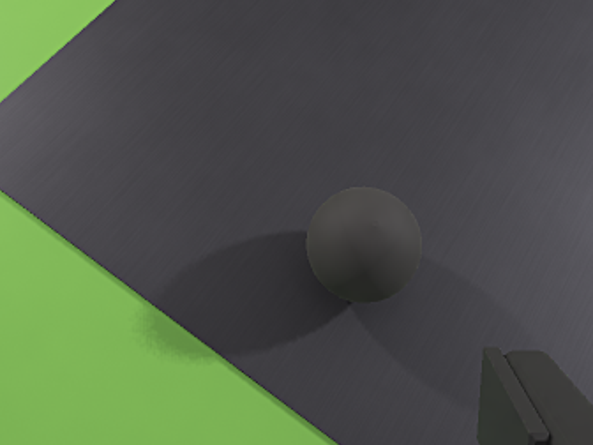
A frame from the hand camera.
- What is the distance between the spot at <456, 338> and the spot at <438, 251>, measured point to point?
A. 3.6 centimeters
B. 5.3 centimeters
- A. 3.6 centimeters
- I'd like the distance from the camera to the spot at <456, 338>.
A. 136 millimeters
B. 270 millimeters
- B. 270 millimeters
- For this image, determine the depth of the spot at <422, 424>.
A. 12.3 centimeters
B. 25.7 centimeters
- B. 25.7 centimeters
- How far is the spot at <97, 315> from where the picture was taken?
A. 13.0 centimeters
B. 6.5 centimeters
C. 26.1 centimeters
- C. 26.1 centimeters
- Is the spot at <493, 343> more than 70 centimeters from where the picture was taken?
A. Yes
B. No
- B. No
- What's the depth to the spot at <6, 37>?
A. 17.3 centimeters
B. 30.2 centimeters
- B. 30.2 centimeters
